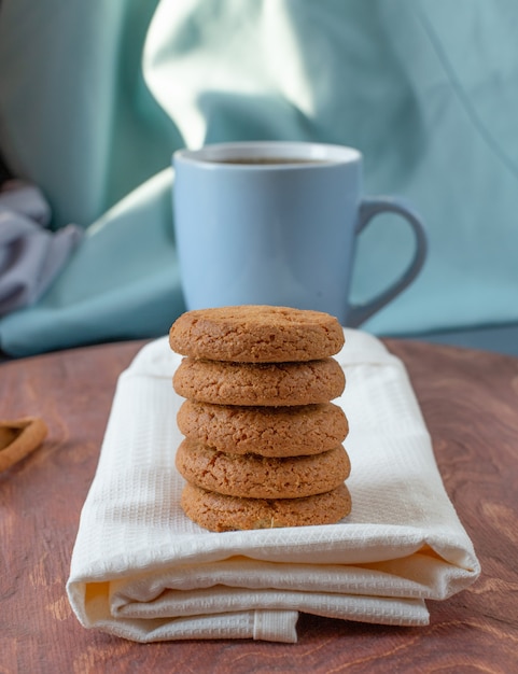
camera to the bottom cookie near (264, 510) distance pls
Tell me briefly. About 0.493 m from the camera.
How far is the golden brown cookie near (255, 335) from me, looking through this camera? Tell me briefly. 0.478 m or so.
For a two-finger grasp, how wide is the stack of cookies? Tell me briefly. Somewhere near 0.055 m.
Quick check: how far is the golden brown cookie near (255, 335) from the bottom cookie near (264, 510)? Tell me briefly. Just about 0.061 m.
Is the white folded towel more than 0.05 m wide, edge to edge? Return a boolean. true
Looking at this picture, how long is the bottom cookie near (264, 510)? Tell me briefly. Around 0.056 m long.
